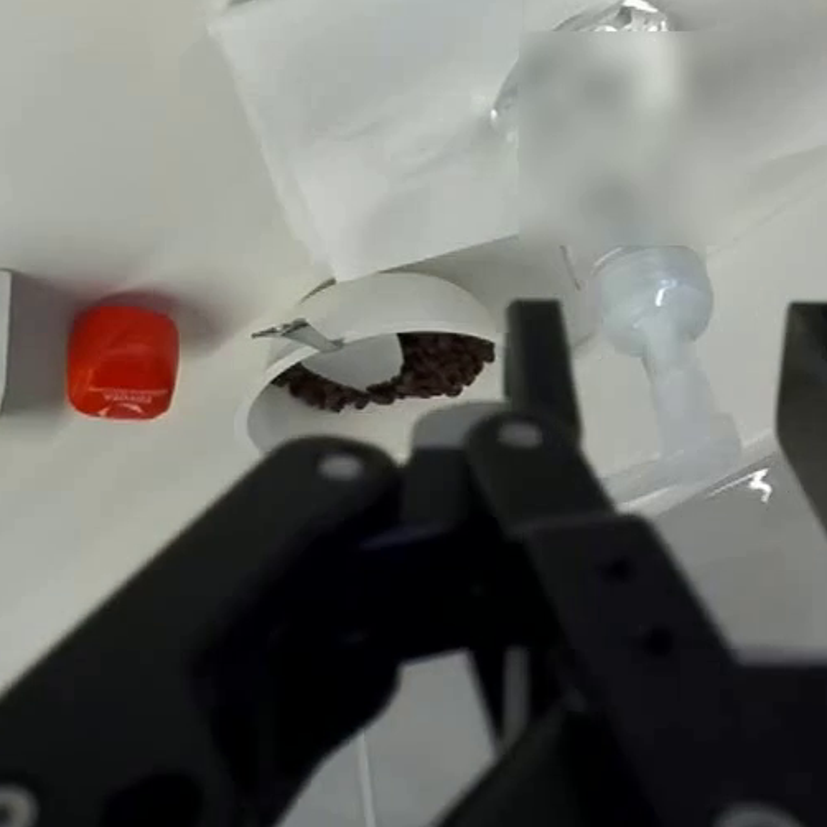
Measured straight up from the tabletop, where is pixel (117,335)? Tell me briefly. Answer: It's 2.4cm up.
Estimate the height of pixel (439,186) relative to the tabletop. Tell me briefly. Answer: It's 0.0cm up.
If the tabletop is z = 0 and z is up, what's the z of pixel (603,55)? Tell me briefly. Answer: Its height is 1.8cm.
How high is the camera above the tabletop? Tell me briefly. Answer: It's 34.5cm up.
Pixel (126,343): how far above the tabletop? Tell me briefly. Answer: It's 2.8cm up.
